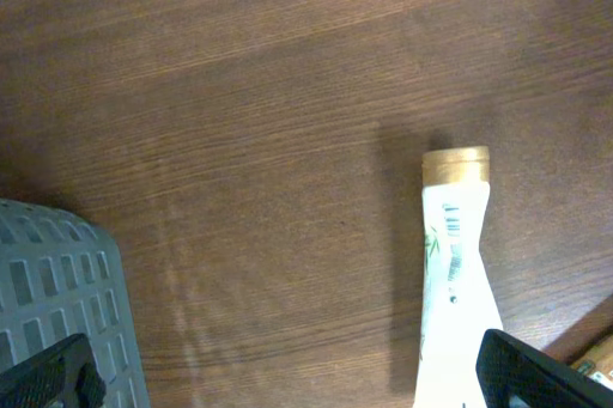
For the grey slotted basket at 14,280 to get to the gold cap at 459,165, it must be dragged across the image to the right.
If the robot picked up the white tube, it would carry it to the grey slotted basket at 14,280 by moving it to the left in the frame.
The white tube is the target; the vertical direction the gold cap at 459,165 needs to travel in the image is down.
